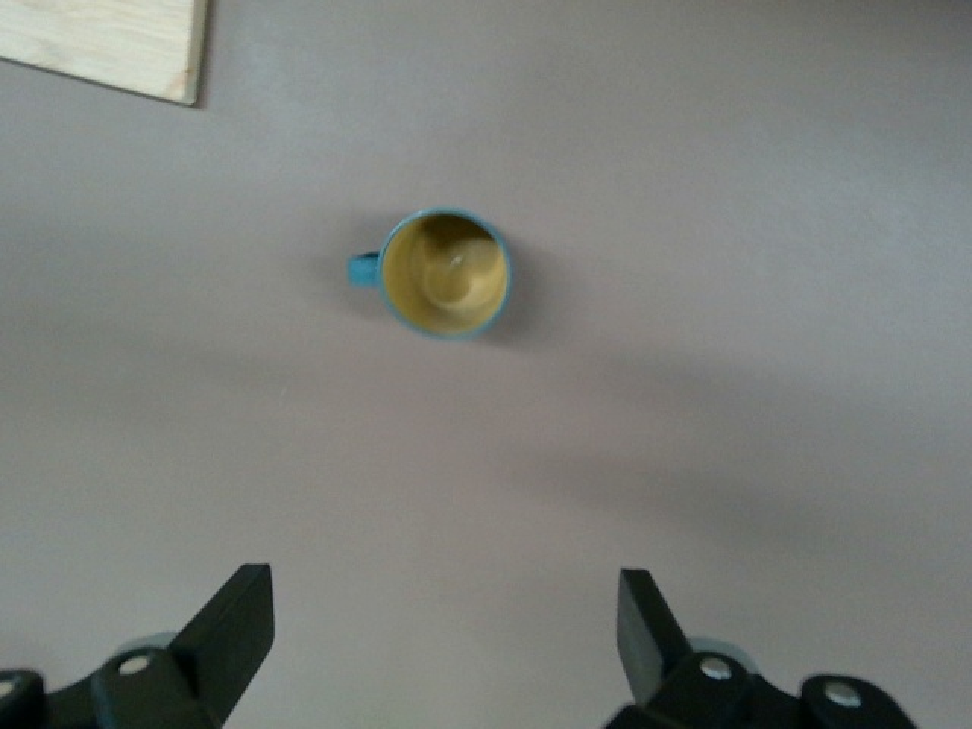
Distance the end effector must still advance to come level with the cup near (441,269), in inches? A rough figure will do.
12
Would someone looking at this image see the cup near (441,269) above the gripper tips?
Yes
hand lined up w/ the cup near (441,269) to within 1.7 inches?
No
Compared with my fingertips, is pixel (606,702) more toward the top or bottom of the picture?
Bottom
